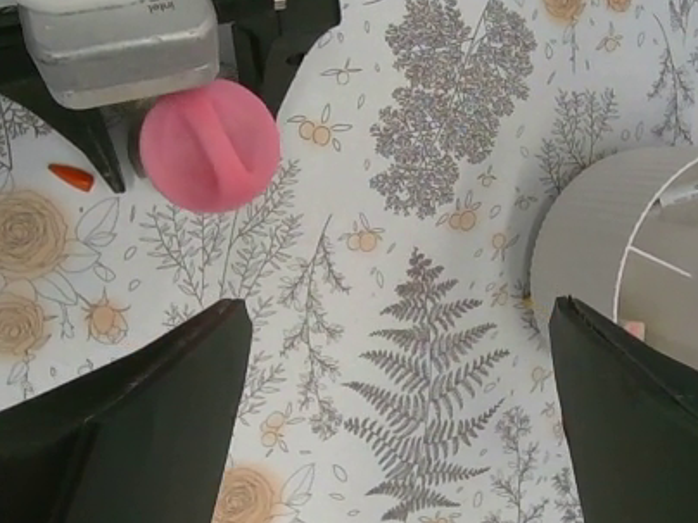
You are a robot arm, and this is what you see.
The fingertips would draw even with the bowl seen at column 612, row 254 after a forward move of 111 mm.
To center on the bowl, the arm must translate right.
